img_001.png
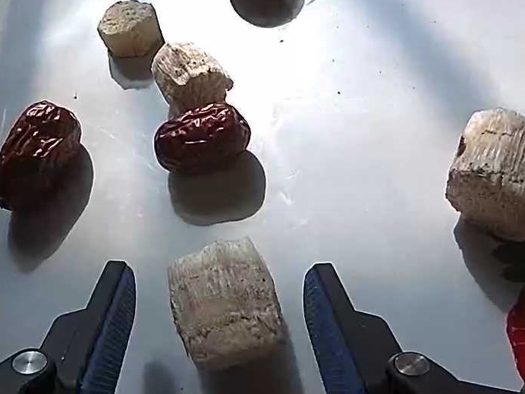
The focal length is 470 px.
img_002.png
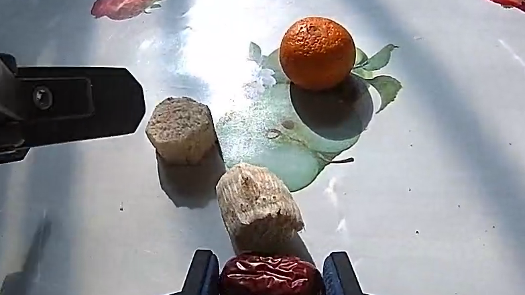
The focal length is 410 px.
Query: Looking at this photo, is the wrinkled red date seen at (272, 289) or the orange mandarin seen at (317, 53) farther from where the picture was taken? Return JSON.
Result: {"estimate": "orange mandarin"}
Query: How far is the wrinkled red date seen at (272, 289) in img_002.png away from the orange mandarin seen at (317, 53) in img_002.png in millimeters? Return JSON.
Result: {"estimate_mm": 97}
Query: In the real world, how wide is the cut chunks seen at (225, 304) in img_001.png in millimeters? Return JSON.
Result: {"estimate_mm": 26}
